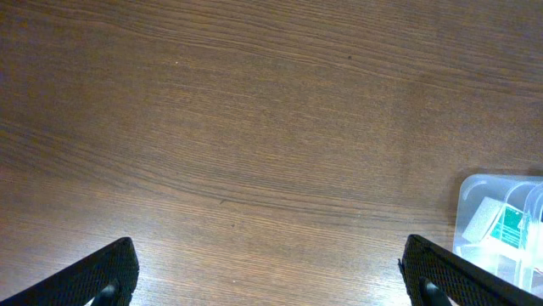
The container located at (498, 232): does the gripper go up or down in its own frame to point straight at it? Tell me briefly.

Move the gripper down.

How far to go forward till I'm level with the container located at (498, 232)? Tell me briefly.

Around 0.147m to go.

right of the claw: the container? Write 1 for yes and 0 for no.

1

